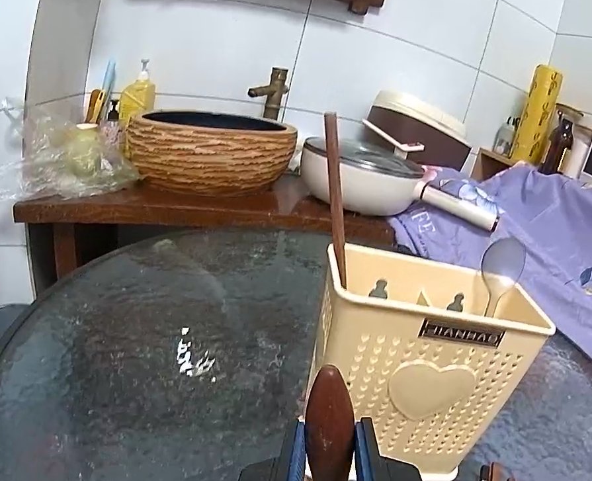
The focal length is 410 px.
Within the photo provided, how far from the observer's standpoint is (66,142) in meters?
0.735

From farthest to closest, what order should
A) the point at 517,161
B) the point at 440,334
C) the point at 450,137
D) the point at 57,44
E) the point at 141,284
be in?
the point at 517,161, the point at 450,137, the point at 57,44, the point at 141,284, the point at 440,334

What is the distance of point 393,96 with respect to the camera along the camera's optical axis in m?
1.039

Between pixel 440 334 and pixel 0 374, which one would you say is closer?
pixel 440 334

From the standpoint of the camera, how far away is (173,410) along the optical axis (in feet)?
0.988

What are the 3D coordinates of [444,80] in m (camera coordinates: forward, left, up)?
(1.206, -0.464, 0.548)

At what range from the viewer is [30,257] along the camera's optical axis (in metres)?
0.766

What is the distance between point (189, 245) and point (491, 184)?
36.51 inches

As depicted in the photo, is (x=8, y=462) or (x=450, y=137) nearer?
(x=8, y=462)

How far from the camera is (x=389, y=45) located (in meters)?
1.137

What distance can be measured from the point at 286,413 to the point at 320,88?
3.409ft

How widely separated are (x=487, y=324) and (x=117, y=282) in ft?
1.392

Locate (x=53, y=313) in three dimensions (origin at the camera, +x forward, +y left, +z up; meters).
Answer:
(0.389, 0.272, -0.066)

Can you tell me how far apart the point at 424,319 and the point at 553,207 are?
0.977m

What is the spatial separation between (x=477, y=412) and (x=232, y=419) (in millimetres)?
192

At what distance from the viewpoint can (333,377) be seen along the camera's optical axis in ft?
0.373

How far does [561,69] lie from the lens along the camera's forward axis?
1.155 m

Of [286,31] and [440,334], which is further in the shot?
[286,31]

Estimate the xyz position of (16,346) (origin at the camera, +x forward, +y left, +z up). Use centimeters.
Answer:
(32.8, 28.4, -8.8)

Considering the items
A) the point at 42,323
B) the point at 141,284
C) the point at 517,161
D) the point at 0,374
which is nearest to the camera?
the point at 0,374

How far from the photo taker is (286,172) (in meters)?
1.137

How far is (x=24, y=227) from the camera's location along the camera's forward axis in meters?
0.739

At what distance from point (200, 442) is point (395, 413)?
0.492ft
